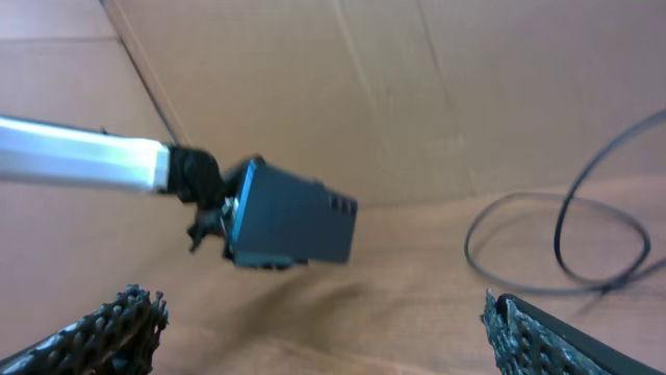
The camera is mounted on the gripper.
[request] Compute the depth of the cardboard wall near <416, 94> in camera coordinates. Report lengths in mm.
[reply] 596 mm
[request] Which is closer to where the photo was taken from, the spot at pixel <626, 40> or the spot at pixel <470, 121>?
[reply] the spot at pixel <626, 40>
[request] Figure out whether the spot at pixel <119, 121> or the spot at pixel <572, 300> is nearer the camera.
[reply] the spot at pixel <572, 300>
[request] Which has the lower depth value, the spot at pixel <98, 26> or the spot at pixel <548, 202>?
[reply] the spot at pixel <548, 202>
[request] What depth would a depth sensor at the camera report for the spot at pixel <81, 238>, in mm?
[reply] 874 mm
